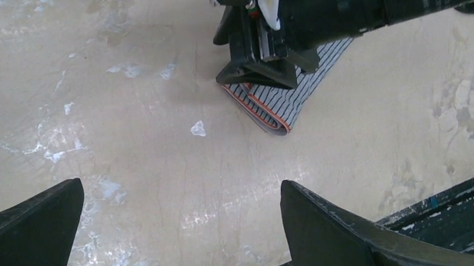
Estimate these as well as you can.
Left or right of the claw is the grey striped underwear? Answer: For alignment with the grey striped underwear, the direction of travel is right.
